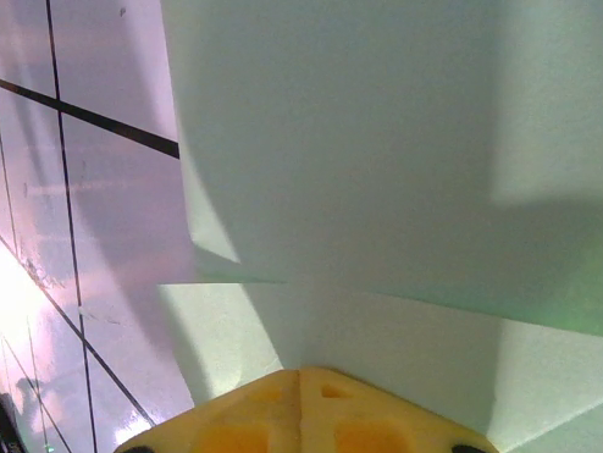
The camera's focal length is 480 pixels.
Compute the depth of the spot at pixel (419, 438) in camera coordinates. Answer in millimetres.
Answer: approx. 66 mm
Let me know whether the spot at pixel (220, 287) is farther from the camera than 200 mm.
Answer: no
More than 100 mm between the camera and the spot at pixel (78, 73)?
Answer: yes
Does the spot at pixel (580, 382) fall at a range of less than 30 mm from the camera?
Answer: no
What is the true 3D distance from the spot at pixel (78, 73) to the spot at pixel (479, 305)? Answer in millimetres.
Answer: approx. 142 mm
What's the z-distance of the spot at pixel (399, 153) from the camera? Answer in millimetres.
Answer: approx. 69 mm
